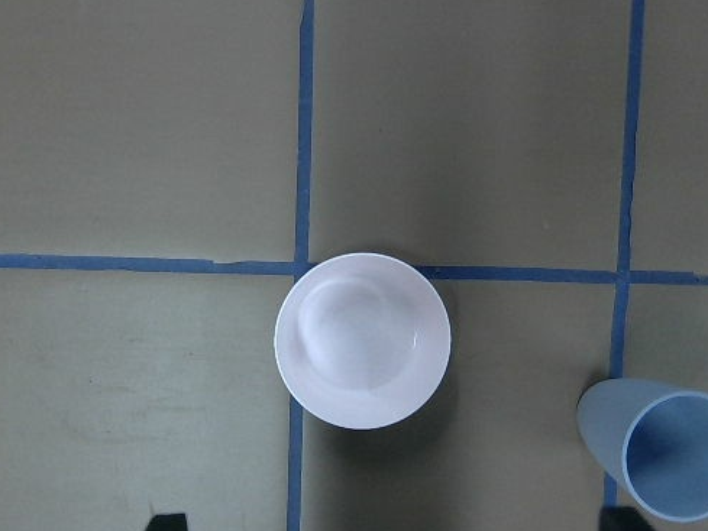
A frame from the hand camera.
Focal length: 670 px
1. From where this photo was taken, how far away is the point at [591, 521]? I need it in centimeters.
Maybe 51.0 cm.
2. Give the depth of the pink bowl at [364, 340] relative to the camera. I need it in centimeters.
About 49.4 cm.
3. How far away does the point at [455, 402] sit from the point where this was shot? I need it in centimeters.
Around 50.1 cm.
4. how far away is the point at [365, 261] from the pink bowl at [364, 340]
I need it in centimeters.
Somewhere around 6.1 cm.
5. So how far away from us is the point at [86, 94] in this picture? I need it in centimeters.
About 48.1 cm.
